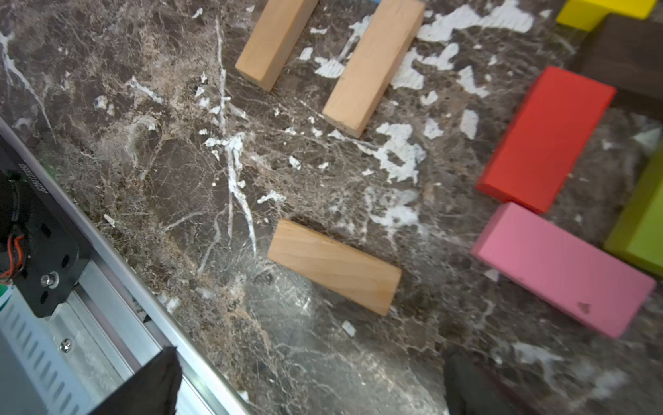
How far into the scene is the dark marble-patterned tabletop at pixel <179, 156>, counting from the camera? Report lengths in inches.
approx. 7.8 inches
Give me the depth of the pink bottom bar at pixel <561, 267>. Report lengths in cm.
approx. 12.9 centimetres
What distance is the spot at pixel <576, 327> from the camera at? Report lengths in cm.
approx. 13.9 centimetres
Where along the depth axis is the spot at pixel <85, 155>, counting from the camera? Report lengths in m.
approx. 0.219 metres
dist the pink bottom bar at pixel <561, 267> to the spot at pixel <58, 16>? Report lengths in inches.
approx. 17.2 inches
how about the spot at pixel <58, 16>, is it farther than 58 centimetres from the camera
no
